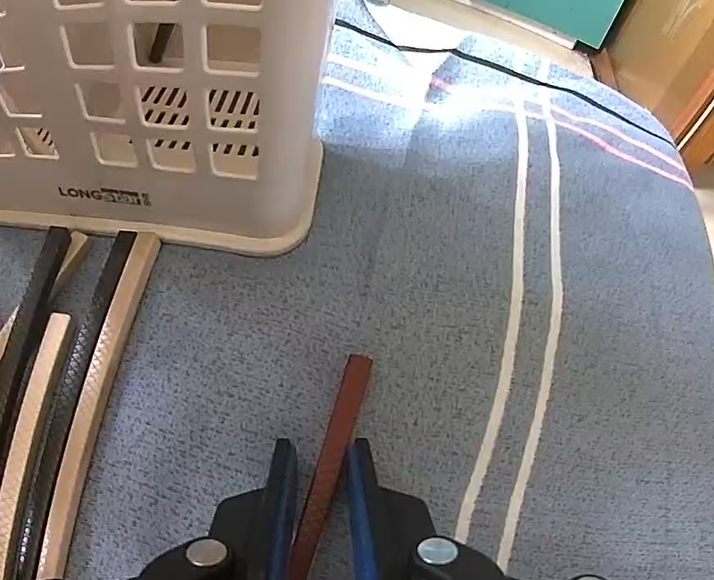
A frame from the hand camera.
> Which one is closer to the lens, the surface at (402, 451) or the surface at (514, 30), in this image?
surface at (402, 451)
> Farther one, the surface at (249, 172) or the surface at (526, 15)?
surface at (526, 15)
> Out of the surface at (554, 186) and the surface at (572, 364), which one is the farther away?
surface at (554, 186)
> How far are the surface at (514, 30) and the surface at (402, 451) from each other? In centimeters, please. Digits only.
142.9
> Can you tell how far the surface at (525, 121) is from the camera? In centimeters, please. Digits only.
20.7
